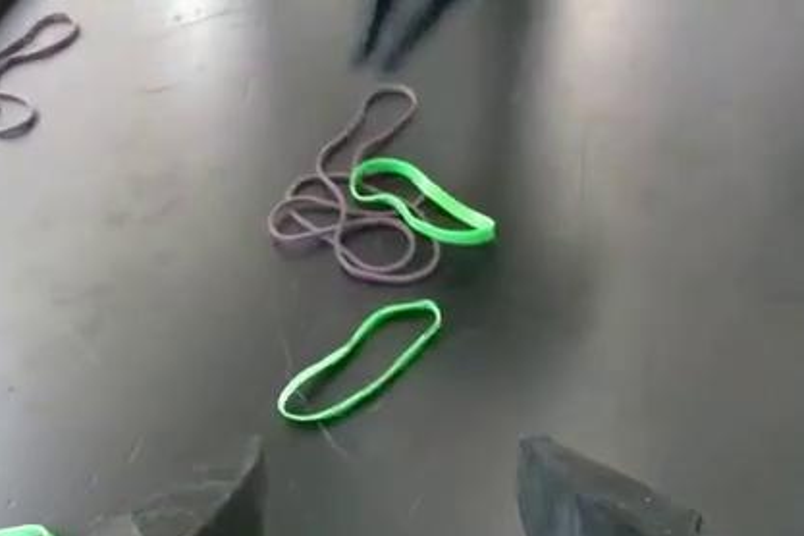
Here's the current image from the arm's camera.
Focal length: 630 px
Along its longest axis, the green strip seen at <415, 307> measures 78 mm.
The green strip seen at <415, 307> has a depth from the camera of 268 mm.
